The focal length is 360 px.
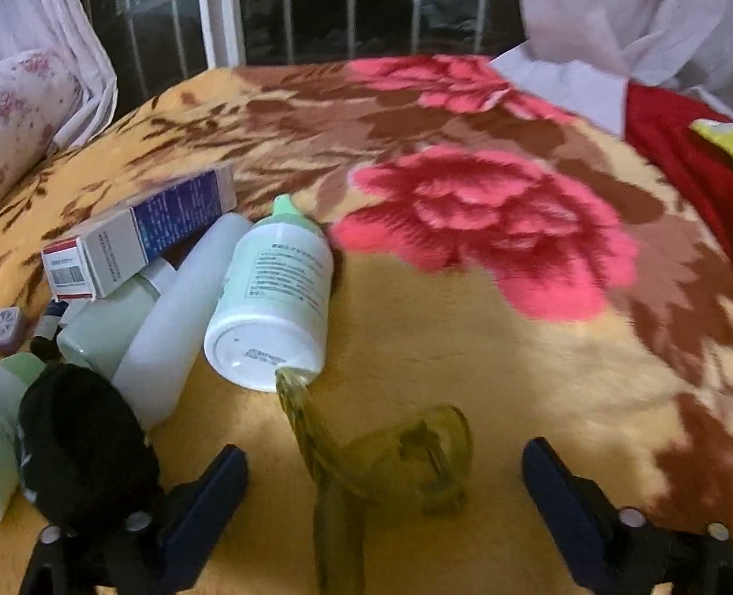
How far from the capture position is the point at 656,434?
0.10 meters

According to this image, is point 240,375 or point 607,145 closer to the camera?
point 240,375

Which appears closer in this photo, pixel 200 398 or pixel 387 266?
pixel 200 398

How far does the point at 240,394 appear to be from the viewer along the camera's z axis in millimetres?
138

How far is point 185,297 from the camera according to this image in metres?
0.14

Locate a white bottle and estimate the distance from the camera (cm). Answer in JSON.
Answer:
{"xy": [271, 301], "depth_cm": 11.8}

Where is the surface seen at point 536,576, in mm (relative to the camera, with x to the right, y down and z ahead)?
(50, 80, 71)

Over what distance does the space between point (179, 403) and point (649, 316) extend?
254mm

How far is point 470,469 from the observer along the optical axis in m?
0.10

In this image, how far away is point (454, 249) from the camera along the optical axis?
7.66 inches

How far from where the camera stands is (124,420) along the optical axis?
0.08m

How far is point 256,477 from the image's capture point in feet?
0.35

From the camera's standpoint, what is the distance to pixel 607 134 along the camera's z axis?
31.5 cm

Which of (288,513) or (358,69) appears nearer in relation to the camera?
(288,513)

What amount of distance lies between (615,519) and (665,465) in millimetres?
69

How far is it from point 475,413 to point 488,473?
27 mm

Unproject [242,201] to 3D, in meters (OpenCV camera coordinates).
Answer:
(-0.084, -0.067, 0.228)

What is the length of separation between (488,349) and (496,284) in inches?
1.70
